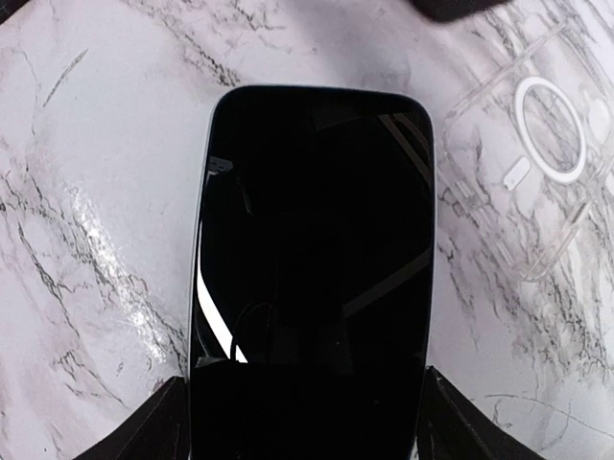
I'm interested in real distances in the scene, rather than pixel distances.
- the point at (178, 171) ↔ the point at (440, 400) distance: 0.104 metres.
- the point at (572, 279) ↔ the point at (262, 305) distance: 0.144 metres.
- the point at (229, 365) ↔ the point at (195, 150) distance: 0.068 metres.
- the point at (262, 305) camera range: 0.090 metres.
